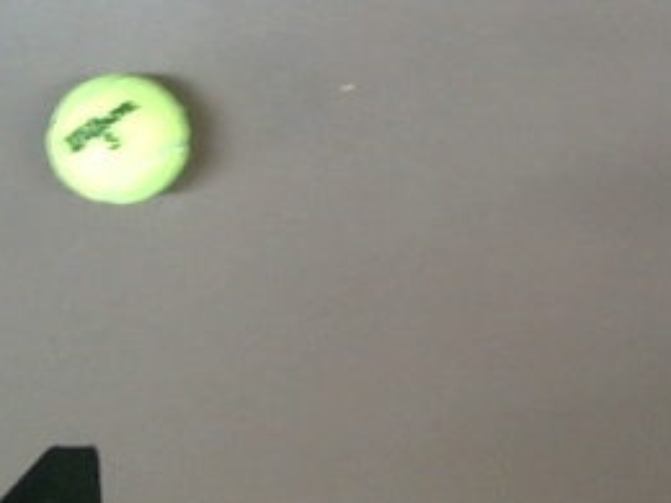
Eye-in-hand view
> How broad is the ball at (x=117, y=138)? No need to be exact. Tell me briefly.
Somewhere near 0.07 metres.
